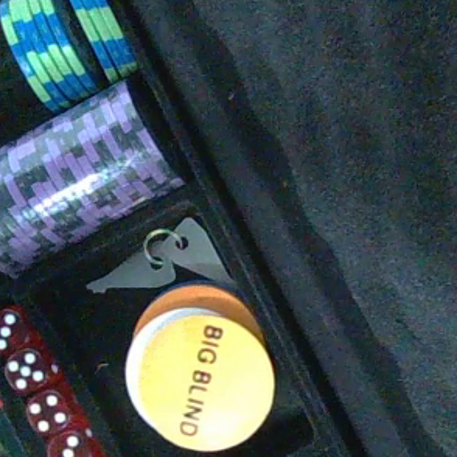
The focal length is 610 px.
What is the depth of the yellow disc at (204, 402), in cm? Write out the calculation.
Actual size ~ 4.7 cm
Edges: (198, 450), (215, 316)
Size in the image = sqrt((215 - 198)**2 + (450 - 316)**2) = 135 px
Distance = focal length * actual size / size in the image = 610 * 4.7 / 135 = 21.2 cm
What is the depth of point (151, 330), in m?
0.213
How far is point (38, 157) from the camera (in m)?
0.192
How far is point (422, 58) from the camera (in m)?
0.113
